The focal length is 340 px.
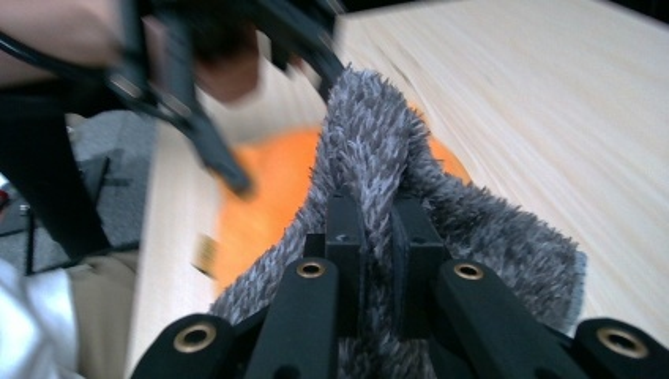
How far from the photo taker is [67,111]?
31.9cm

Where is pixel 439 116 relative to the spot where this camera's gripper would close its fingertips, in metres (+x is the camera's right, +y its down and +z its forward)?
(0.091, -0.076, 0.213)

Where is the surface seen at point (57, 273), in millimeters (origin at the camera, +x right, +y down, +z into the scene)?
(-272, 83, 335)

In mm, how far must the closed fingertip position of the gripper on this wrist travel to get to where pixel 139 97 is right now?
107

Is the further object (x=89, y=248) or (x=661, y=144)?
(x=89, y=248)

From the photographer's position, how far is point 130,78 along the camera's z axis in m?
0.145

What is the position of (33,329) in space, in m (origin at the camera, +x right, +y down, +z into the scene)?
(-0.220, 0.102, 0.250)

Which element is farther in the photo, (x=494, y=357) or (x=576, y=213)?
(x=576, y=213)

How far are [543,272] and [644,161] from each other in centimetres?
27.0

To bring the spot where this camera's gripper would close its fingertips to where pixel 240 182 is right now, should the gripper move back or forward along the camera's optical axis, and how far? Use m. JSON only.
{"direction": "forward", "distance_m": 0.023}

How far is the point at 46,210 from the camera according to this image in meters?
0.415

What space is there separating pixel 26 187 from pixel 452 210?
0.487 m

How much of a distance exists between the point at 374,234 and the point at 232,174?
7.8 centimetres

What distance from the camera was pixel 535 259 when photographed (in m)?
0.085

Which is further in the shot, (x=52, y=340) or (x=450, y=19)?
(x=450, y=19)

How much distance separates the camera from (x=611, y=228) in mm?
229

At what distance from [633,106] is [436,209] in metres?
0.345

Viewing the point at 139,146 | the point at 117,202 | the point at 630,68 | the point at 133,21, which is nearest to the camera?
the point at 133,21

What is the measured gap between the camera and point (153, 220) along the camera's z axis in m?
0.260

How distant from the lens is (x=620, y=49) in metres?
0.389

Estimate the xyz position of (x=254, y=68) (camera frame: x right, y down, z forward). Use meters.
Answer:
(-0.048, -0.072, 0.205)

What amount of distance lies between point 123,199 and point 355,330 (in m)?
1.355

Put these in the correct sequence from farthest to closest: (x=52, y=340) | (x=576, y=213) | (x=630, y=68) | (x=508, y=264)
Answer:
(x=630, y=68)
(x=52, y=340)
(x=576, y=213)
(x=508, y=264)

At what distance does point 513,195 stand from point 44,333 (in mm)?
363

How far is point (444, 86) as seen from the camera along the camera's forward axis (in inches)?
14.17

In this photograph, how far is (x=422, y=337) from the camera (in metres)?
0.075

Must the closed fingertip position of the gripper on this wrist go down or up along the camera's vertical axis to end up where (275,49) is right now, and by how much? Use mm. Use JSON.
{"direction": "up", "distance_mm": 80}
